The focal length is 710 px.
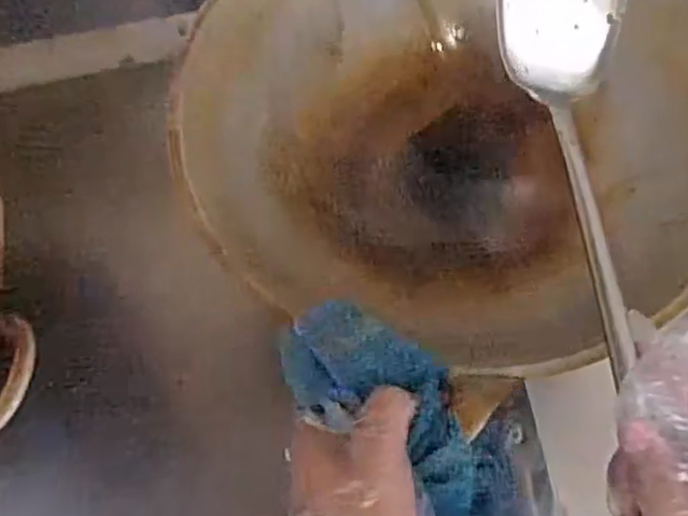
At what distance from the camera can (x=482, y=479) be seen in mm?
618

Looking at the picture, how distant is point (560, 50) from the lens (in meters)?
0.505

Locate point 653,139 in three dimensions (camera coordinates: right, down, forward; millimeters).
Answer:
(259, -100, 580)

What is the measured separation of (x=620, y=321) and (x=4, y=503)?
1.855 ft

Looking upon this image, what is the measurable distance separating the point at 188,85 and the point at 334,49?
0.509ft

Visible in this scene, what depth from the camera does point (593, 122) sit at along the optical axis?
2.003ft

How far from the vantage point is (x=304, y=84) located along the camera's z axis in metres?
0.663

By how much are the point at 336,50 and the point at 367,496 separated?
43.6cm

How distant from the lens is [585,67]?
508 mm

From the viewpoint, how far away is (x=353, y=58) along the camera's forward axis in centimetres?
67.4

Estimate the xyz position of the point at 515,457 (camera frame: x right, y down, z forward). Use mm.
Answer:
(147, 168, 625)

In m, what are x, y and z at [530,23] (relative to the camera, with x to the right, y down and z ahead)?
(0.137, -0.172, 0.502)

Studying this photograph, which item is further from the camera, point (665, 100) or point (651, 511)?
point (665, 100)

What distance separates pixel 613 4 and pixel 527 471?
388 mm

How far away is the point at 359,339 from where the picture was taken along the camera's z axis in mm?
442

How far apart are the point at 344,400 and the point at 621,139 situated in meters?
0.356

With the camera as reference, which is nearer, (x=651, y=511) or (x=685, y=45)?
(x=651, y=511)

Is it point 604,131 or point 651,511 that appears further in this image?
point 604,131

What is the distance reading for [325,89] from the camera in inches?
26.53

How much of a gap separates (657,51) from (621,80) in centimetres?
3.6

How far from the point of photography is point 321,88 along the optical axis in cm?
67.1
